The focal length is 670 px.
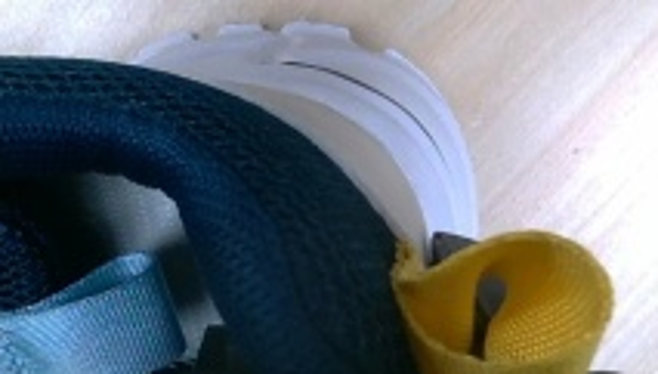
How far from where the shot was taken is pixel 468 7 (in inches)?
6.17

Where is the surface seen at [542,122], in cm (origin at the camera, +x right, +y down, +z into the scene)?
(5.1, -1.5, 16.4)

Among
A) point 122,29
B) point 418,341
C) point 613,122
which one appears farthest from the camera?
point 613,122

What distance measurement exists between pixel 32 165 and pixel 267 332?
0.108 ft

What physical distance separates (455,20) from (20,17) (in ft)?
0.311

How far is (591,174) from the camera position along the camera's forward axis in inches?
6.63

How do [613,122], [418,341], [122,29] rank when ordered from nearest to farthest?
[418,341], [122,29], [613,122]

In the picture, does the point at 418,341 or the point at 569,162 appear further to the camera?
the point at 569,162

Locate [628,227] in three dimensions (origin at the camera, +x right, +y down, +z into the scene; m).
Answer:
(0.076, 0.011, 0.173)

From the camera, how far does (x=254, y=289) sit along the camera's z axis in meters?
0.069

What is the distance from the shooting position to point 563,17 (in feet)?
0.527

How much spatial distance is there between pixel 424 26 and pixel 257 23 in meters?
0.038

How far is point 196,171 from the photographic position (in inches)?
2.86

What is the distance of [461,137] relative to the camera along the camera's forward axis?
0.160m

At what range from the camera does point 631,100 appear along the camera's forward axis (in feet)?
0.547

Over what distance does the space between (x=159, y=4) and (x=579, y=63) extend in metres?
0.097

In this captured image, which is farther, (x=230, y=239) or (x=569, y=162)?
(x=569, y=162)

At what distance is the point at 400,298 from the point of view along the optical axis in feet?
0.235

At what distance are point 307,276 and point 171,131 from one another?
0.022 meters

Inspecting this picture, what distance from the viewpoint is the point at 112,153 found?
0.245 ft

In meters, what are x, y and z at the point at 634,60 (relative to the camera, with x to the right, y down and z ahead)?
(0.073, -0.030, 0.165)

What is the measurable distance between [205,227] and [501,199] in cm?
10.9

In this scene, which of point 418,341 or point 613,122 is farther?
point 613,122
